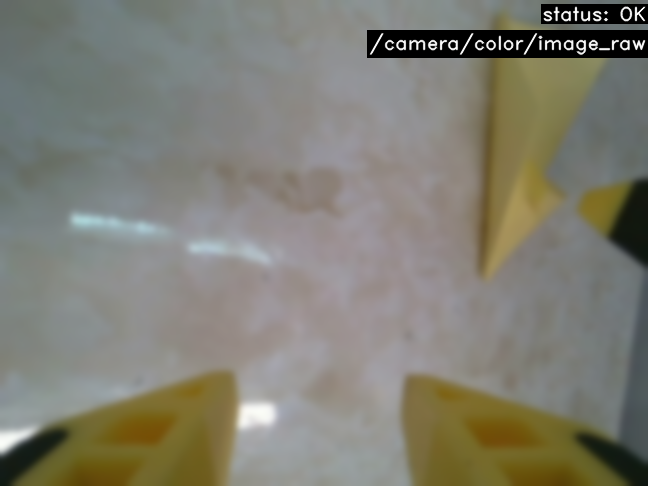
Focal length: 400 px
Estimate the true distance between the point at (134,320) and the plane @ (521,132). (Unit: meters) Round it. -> 0.28 m
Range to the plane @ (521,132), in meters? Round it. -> 0.28 m
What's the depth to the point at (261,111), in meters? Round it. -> 0.20 m
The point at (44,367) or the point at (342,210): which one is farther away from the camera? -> the point at (342,210)
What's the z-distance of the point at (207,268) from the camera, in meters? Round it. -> 0.19 m
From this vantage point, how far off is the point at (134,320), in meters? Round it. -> 0.17 m
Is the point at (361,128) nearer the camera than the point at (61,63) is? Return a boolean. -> false
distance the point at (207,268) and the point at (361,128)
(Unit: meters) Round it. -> 0.12 m
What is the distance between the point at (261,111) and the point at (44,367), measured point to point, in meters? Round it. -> 0.15 m
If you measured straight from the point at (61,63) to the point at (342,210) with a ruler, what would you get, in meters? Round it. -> 0.15 m
